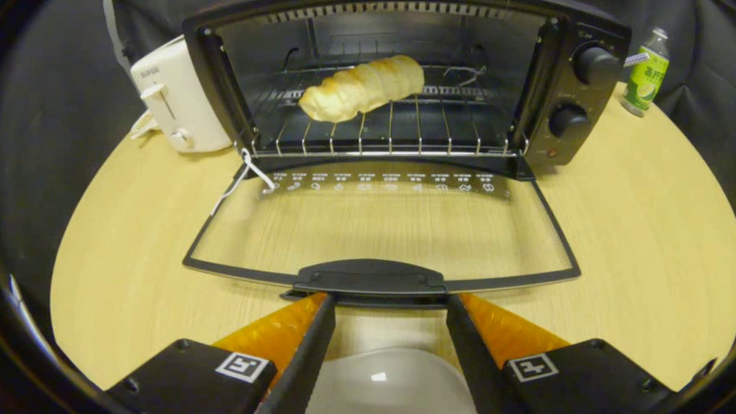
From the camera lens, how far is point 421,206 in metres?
0.23

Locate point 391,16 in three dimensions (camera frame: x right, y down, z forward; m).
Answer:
(0.026, -0.306, 0.300)

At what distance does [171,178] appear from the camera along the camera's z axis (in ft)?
0.94

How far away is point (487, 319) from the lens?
0.11m

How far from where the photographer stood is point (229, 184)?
26.8 cm

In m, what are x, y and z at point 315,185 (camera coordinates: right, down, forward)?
(-0.049, -0.022, 0.252)

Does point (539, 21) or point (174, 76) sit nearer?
point (539, 21)

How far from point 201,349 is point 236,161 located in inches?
10.33

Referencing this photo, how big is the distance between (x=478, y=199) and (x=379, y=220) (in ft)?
0.29

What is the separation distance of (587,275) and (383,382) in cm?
18.3

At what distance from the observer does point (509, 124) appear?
0.20 metres

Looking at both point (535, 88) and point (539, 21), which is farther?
point (535, 88)

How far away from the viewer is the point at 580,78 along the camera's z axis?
0.445 feet

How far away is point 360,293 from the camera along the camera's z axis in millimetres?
146

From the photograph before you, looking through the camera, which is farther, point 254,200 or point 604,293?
point 254,200

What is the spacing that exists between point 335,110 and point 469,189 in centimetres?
13.9

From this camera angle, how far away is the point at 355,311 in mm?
180

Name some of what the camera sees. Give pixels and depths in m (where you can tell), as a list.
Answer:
- door handle (370, 277): 0.153 m
- oven (576, 91): 0.149 m
- white toaster (176, 96): 0.217 m
- bread (362, 89): 0.200 m
- bottle (647, 73)
- pale wood table (653, 250)
